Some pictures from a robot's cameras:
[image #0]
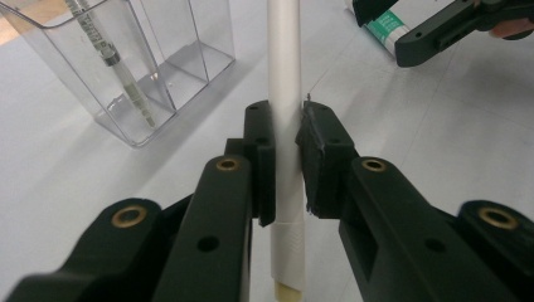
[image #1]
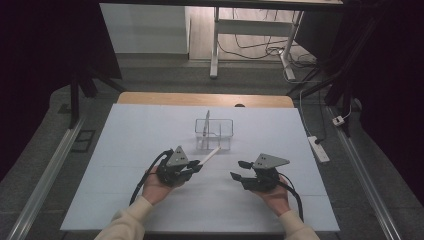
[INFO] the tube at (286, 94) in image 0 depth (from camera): 0.094 m
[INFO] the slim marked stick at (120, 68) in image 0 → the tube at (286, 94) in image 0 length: 0.121 m
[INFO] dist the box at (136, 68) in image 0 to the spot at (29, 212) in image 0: 0.122 m
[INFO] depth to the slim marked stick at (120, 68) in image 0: 0.163 m
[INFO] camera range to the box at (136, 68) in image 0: 0.173 m
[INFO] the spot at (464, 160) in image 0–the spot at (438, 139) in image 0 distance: 0.023 m
